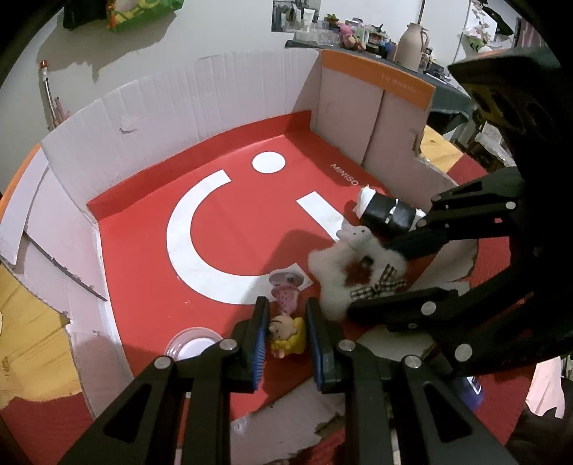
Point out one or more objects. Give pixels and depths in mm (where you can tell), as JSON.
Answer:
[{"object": "cardboard box", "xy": [214, 93], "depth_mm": 152}, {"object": "bunny ring", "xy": [332, 264]}, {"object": "small doll", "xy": [286, 334], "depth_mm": 103}, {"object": "clear plastic lid", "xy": [193, 343]}]

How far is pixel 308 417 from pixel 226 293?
9.0cm

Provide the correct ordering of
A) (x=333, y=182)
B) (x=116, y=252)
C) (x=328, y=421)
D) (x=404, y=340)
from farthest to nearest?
(x=333, y=182) > (x=116, y=252) > (x=404, y=340) > (x=328, y=421)

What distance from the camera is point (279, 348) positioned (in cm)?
10.2

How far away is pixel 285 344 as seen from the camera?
0.102m

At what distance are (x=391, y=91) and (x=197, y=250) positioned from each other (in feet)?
0.677

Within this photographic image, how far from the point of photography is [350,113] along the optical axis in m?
0.189

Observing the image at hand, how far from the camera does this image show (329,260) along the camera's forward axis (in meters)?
0.136

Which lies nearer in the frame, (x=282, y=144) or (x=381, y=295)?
(x=381, y=295)

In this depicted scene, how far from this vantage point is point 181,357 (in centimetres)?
10.6

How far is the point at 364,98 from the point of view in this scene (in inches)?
6.46

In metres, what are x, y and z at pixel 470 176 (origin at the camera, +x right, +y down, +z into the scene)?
(0.295, -0.115, 0.249)

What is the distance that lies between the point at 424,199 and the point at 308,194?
109mm

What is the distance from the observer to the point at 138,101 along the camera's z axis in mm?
114

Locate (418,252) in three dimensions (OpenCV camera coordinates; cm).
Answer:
(8.4, 0.3, 12.2)

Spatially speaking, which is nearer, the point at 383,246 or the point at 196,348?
the point at 196,348

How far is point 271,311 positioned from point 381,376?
0.078m

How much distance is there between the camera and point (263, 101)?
7.25 inches
